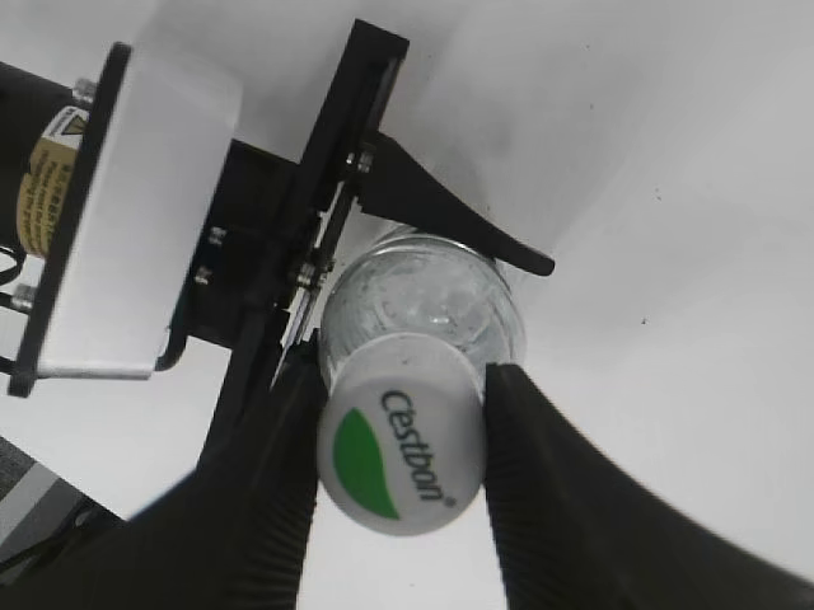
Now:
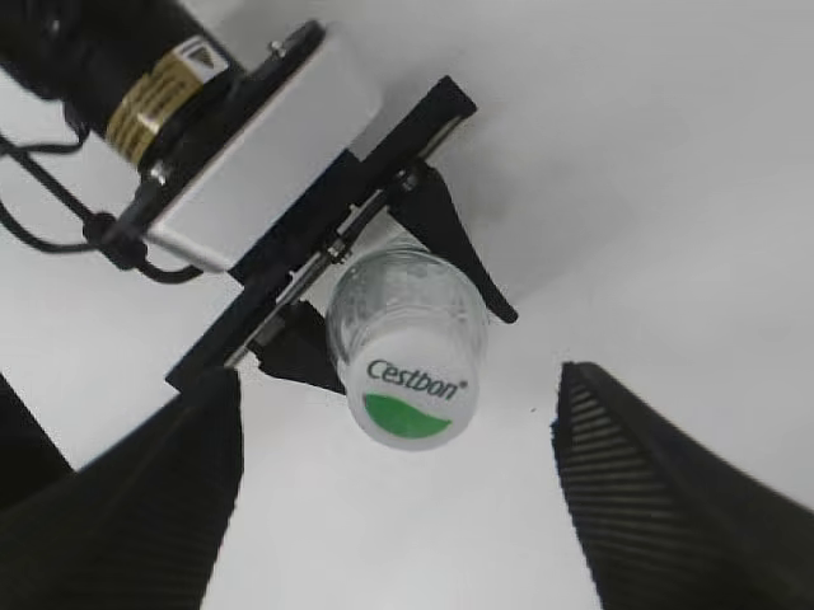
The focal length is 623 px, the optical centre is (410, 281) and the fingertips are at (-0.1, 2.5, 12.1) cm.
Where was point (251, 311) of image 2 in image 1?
[249, 370]
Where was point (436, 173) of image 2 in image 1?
[389, 139]
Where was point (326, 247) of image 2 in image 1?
[297, 275]
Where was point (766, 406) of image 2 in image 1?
out of view
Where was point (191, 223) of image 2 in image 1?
[76, 342]
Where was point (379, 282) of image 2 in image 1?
[355, 303]
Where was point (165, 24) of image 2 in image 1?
[32, 109]
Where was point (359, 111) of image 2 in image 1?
[213, 125]
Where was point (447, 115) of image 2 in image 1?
[380, 63]
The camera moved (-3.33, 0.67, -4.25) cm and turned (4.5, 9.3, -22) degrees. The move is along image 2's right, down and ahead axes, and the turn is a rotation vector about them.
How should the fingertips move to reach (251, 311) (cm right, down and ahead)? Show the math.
In image 1: (249, 370)
Lens distortion: small
With the camera's turn undone = (249, 370) rotated by (-4.5, -9.3, 22) degrees = (102, 334)
Shift in x = 102 - 251 = -149 px
Pixels from centre = 102 - 410 = -308 px
Depth = (focal length * move right - pixels from centre * move ahead) / shift = (623 * (-3.33) - (-308) * (-4.25)) / (-149) = (-2074.59 - 1309) / (-149) = -3383.59 / (-149) = 22.7 cm
Right of the camera = (x - centre x) * depth / focal length = (251 - 410) * 22.7 / 623 = -5.8 cm
Down from the camera = (y - centre y) * depth / focal length = (311 - 281) * 22.7 / 623 = 1.1 cm
Offset = (right, down, depth) - fingertips = (-5.8, 1.1, 22.7) - (-0.1, 2.5, 12.1) = (-5.7, -1.4, 10.6) cm
Between the fingers? no
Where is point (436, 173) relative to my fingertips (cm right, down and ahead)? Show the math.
In image 1: (389, 139)
Lens distortion: small
With the camera's turn undone = (389, 139) rotated by (-4.5, -9.3, 22) degrees = (336, 171)
Shift in x = 336 - 436 = -100 px
Pixels from centre = 336 - 410 = -74 px
Depth = (focal length * move right - pixels from centre * move ahead) / shift = (623 * (-3.33) - (-74) * (-4.25)) / (-100) = (-2074.59 - 314.5) / (-100) = -2389.09 / (-100) = 23.9 cm
Right of the camera = (x - centre x) * depth / focal length = (436 - 410) * 23.9 / 623 = 1.0 cm
Down from the camera = (y - centre y) * depth / focal length = (173 - 281) * 23.9 / 623 = -4.1 cm
Offset = (right, down, depth) - fingertips = (1.0, -4.1, 23.9) - (-0.1, 2.5, 12.1) = (1.1, -6.6, 11.8) cm
Between the fingers? no
